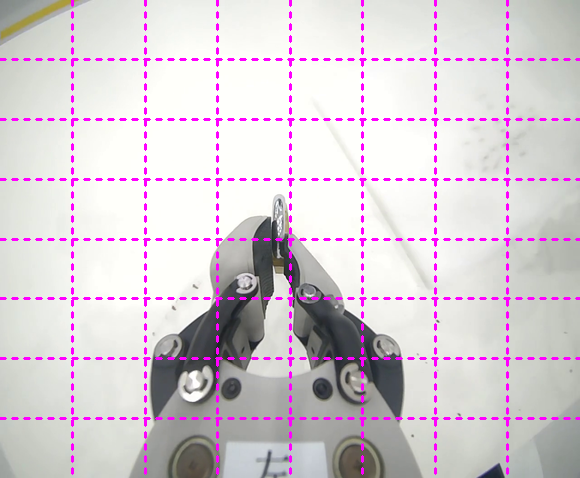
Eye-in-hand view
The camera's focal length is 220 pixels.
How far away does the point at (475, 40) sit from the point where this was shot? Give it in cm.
approximately 21 cm
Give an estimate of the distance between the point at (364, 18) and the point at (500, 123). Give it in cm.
approximately 17 cm
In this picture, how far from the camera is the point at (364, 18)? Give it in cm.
approximately 21 cm
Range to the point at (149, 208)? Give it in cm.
approximately 18 cm
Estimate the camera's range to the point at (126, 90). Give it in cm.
approximately 19 cm
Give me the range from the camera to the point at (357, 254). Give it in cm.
approximately 18 cm
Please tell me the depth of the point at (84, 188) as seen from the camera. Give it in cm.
approximately 18 cm
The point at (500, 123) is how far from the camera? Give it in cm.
approximately 20 cm
